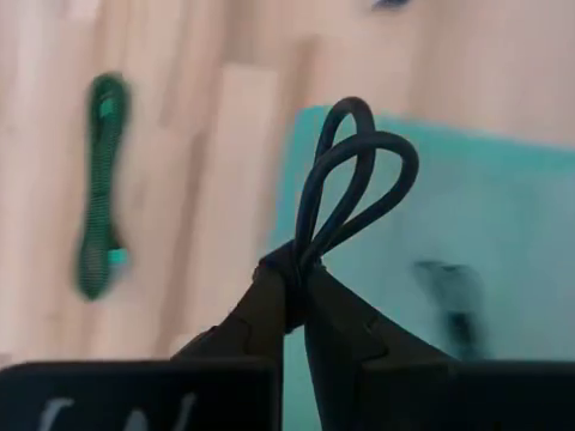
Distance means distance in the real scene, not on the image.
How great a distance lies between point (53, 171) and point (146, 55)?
113 millimetres

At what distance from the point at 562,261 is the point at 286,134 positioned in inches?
8.36

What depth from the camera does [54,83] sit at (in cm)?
27.6

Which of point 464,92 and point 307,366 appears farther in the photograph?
point 307,366

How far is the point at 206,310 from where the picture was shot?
0.29 m

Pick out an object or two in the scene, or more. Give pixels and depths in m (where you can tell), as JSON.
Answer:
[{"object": "green cable", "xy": [101, 186]}, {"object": "coiled black cable", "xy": [353, 168]}, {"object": "coil", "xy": [300, 249], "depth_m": 0.108}]

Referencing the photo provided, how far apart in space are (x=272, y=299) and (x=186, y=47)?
0.804 ft

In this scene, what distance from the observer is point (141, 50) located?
0.27 m

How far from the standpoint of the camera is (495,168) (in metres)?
0.28

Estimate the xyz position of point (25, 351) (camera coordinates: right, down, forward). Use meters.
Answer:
(-0.213, 0.111, 0.297)

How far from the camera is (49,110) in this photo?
278mm

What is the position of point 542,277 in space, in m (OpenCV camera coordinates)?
(0.178, 0.044, 0.284)

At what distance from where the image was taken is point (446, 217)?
0.28 metres

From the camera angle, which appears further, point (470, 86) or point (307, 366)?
point (307, 366)

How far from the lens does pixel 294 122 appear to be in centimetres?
27.6

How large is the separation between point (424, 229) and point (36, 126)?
0.974 feet

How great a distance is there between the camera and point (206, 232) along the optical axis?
0.935 ft
